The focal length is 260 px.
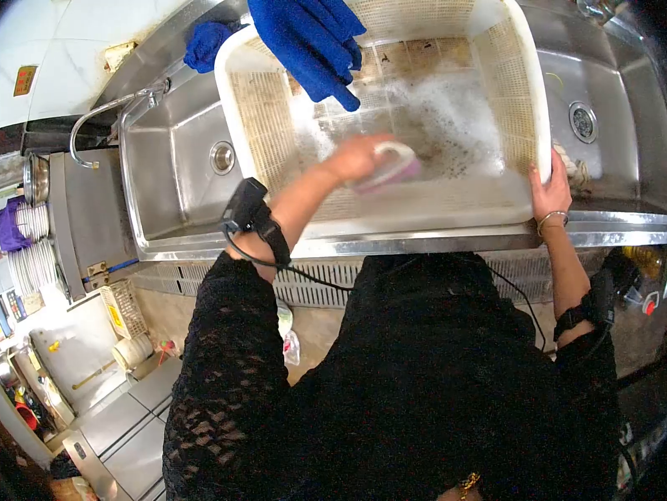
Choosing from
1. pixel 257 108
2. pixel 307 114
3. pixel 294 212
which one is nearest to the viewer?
pixel 294 212

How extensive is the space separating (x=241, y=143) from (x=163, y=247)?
0.539 m

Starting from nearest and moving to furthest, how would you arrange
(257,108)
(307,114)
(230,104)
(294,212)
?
(294,212), (230,104), (257,108), (307,114)

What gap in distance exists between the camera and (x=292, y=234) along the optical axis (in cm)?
32.8

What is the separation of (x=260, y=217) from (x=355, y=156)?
0.177 m

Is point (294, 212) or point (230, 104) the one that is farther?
point (230, 104)

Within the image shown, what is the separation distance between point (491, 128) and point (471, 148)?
67 mm

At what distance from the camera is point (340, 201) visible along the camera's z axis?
52.3 centimetres

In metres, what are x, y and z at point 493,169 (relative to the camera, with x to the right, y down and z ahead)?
(0.336, -0.167, 0.443)

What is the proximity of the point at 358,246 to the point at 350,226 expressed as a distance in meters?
0.039

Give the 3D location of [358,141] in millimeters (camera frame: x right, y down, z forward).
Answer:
(40, -170, 378)

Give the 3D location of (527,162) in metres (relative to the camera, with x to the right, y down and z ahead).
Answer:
(0.345, -0.154, 0.339)

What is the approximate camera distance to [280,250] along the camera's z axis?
310 mm

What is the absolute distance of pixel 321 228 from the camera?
478 mm

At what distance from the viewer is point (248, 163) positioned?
1.492 ft

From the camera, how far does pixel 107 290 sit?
2337mm

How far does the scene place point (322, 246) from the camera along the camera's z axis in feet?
1.613

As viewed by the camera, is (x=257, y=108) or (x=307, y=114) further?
(x=307, y=114)

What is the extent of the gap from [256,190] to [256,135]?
24.1 cm

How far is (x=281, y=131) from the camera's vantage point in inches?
20.57

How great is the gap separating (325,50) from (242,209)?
8.09 inches

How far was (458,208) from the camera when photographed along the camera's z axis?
416mm

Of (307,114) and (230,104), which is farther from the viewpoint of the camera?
(307,114)
